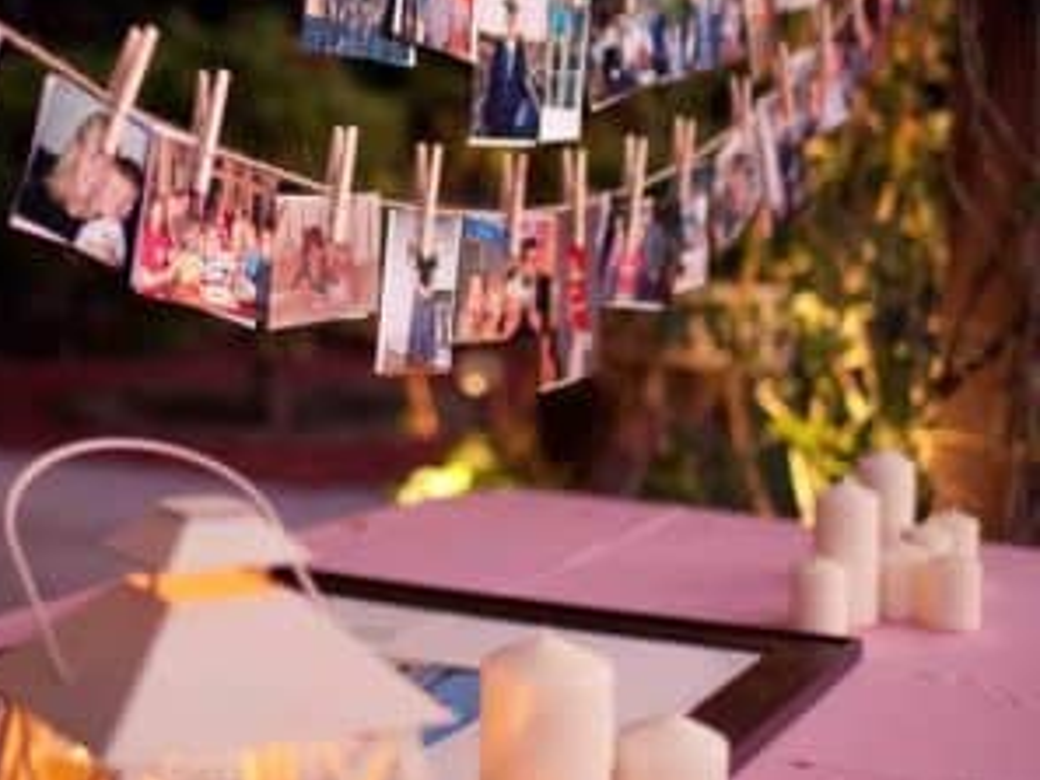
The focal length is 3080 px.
**What is the distance between the camera and the framed photo at 635,652? No need to be exact.**
About 7 feet.

